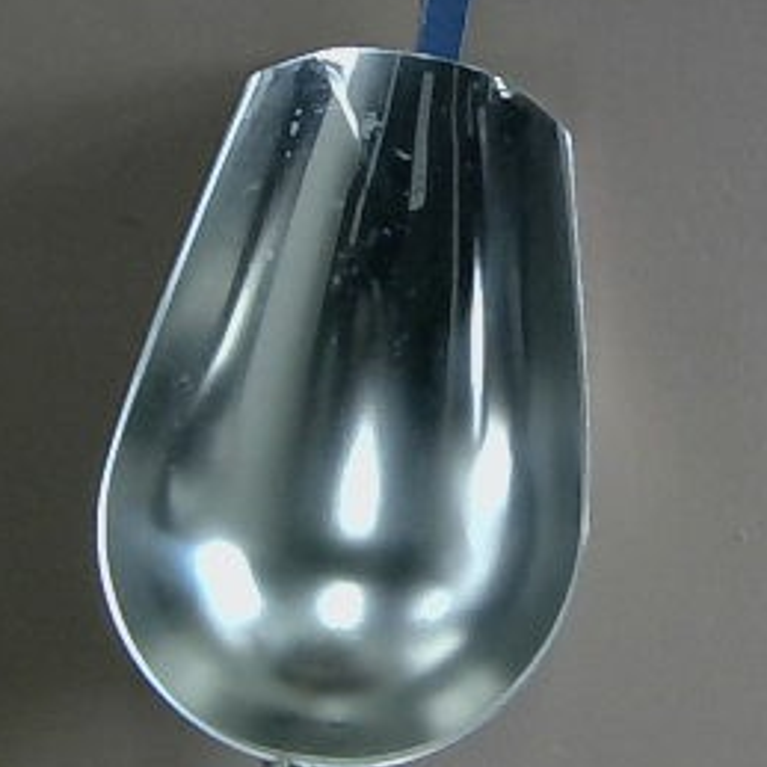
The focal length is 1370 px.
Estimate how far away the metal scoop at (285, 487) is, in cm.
28.3
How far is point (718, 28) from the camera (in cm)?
31.8
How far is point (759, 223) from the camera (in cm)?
32.0
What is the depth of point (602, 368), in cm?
32.0
